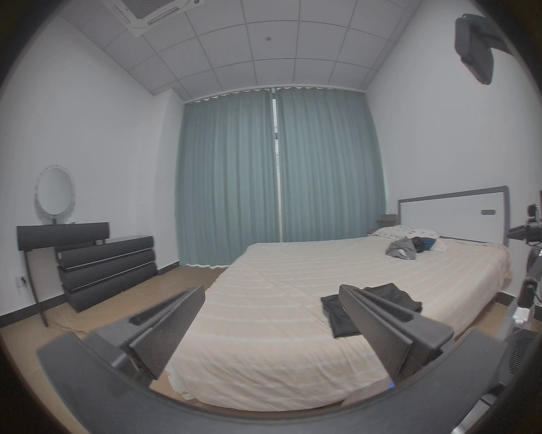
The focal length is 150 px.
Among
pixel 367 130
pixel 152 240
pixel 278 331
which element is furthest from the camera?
pixel 367 130

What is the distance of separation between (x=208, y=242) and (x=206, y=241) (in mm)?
39

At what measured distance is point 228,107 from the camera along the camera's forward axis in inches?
80.70

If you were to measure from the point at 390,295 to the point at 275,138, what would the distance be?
7.194ft

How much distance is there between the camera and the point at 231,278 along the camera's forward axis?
0.707 metres

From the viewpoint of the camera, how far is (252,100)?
202.4 cm

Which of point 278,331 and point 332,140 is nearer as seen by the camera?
point 278,331

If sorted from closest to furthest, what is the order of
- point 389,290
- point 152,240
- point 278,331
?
point 278,331, point 389,290, point 152,240

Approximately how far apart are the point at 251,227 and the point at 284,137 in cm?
140.3

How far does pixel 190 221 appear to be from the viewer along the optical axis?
208.8 centimetres

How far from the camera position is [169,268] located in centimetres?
184.8

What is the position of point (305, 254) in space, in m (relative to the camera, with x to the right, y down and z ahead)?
(0.289, 0.300, 1.160)

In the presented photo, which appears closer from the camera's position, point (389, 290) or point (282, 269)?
point (389, 290)

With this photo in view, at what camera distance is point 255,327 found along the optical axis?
35.6 centimetres

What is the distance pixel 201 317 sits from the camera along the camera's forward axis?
1.245ft

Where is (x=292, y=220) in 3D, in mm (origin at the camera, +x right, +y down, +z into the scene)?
(313, 40, 2008)

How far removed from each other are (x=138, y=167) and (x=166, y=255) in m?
1.379

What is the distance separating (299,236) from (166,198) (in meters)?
2.031

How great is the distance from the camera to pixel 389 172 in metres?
1.785

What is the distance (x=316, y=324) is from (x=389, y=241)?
1383 mm

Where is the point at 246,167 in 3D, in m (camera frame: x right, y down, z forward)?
(-0.343, -0.721, 2.030)

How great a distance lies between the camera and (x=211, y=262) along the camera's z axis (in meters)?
2.086

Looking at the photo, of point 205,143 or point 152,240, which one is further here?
point 205,143
